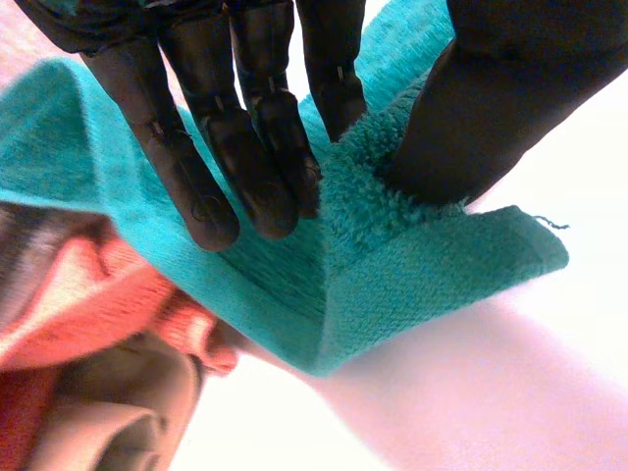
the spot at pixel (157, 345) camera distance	192 mm
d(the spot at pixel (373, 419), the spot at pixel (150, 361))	122 mm
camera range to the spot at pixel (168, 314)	159 mm
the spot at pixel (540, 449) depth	114 mm
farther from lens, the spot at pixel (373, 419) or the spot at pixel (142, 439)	The spot at pixel (142, 439)
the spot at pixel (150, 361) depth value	198 mm
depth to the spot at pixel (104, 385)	202 mm
